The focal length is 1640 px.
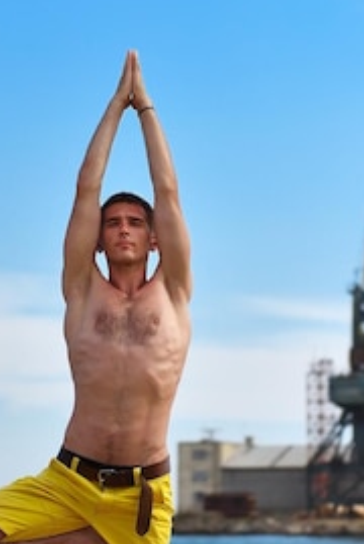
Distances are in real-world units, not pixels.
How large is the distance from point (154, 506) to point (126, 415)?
1.07ft

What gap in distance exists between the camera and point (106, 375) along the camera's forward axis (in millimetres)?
5609

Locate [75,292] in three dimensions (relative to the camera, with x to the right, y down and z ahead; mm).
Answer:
(-371, 71, 5727)

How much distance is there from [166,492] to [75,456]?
34 centimetres

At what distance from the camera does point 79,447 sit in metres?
5.63

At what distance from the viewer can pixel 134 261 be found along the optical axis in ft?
18.8

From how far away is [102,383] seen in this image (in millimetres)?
5616

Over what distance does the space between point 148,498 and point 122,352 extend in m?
0.50

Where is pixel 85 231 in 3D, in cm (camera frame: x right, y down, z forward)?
(-33, -14, 570)

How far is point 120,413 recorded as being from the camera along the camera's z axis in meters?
5.60

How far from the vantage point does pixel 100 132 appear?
576 centimetres

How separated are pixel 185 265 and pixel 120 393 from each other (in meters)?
0.51

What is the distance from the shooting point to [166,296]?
5754 millimetres

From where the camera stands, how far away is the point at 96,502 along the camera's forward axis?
5.53 m

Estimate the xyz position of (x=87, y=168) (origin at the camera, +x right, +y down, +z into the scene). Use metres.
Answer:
(-0.33, -0.36, 5.70)

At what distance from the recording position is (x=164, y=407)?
18.7ft

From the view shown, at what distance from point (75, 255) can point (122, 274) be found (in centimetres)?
18

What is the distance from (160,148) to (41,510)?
1.32 metres
